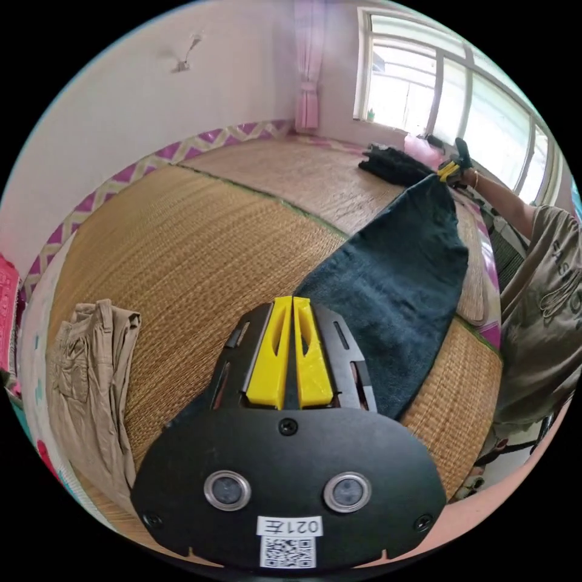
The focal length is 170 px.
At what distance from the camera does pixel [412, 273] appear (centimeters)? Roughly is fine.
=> about 34 cm
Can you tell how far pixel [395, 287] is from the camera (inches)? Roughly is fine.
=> about 12 in
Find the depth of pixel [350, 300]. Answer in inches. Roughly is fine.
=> about 12 in
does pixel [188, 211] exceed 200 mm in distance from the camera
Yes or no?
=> yes
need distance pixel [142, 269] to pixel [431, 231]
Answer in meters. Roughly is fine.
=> about 0.87 m
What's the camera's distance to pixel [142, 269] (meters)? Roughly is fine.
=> about 0.35 m
